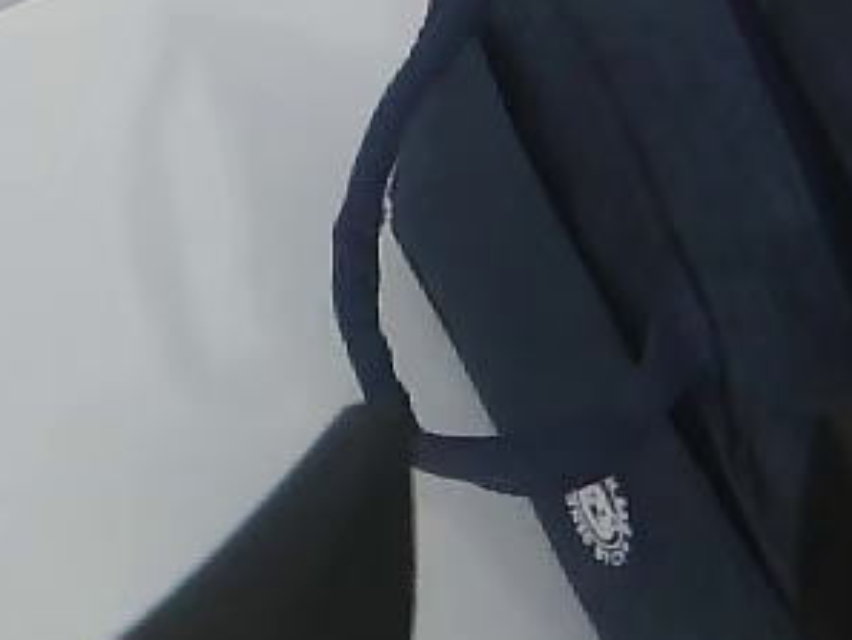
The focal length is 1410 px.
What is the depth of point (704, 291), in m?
0.32
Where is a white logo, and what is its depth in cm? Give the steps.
Location: (598, 506)
Endpoints: (589, 485), (618, 563)
Span in pixels = sqrt((618 - 589)**2 + (563 - 485)**2) = 83 px
True span ~ 2.1 cm
Depth = focal length * true span / span in pixels = 1410 * 2.1 / 83 = 35.7 cm
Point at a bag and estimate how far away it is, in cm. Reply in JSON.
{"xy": [727, 190], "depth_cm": 32.5}
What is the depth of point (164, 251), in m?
0.50
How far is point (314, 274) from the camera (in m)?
0.50
